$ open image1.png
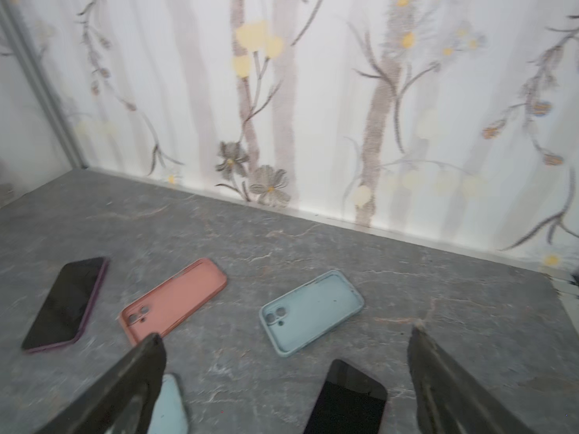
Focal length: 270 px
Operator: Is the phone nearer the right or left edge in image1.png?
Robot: Left
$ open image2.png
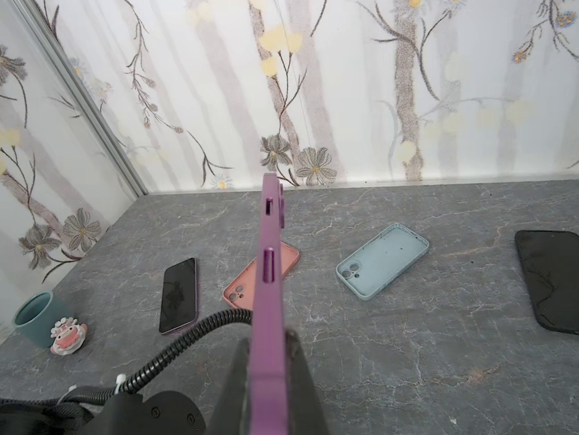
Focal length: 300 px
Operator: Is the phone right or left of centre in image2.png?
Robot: Right
